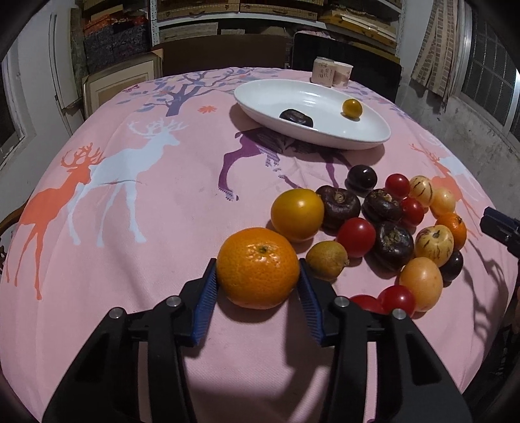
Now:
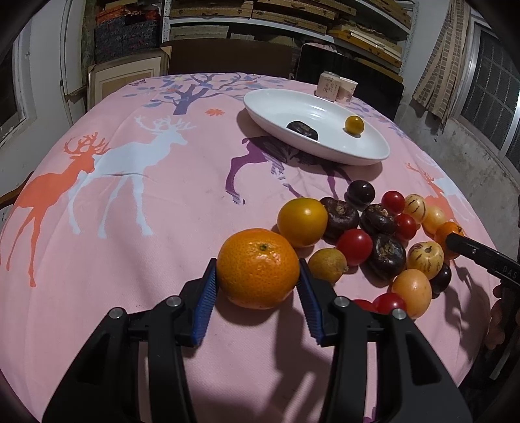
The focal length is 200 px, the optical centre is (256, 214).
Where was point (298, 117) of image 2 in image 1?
[292, 105]
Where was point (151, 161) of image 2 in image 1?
[145, 165]
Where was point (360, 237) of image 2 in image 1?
[361, 226]
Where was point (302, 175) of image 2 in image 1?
[299, 164]
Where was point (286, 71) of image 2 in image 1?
[281, 61]
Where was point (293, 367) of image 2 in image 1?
[295, 366]
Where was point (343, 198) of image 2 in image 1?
[343, 186]
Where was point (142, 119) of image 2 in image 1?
[134, 125]
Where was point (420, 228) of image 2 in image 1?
[428, 211]
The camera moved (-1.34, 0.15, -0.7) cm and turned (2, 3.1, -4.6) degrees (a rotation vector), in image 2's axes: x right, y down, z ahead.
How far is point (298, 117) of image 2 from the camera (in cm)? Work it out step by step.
In image 1: (292, 105)
Lens distortion: too large to triangulate
Estimated depth ~ 33.3 cm
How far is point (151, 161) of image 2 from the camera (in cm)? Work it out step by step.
In image 1: (145, 165)
Lens distortion: too large to triangulate
Estimated depth ~ 19.6 cm
